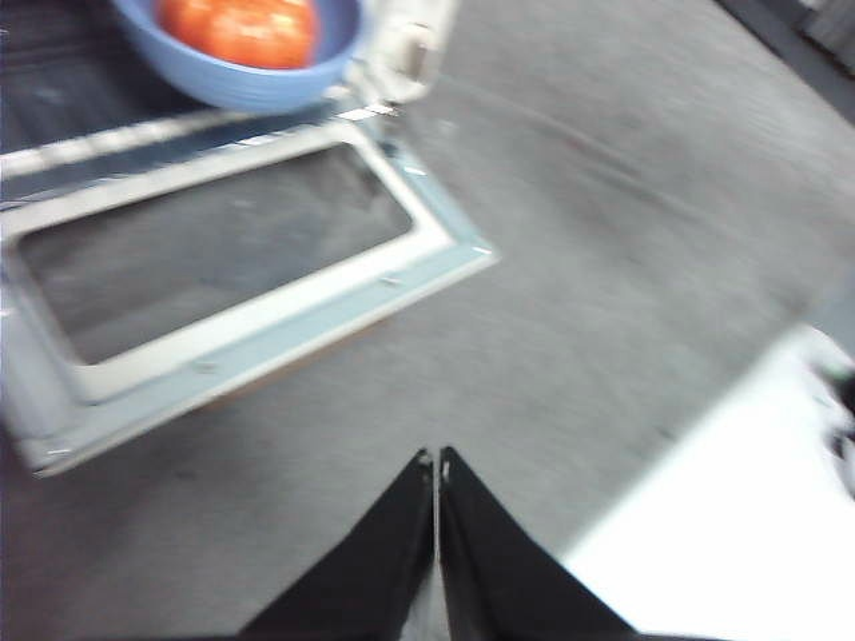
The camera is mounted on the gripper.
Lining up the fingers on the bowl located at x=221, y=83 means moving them 12 centimetres left and 8 centimetres up.
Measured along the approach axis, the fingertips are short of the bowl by 26 centimetres.
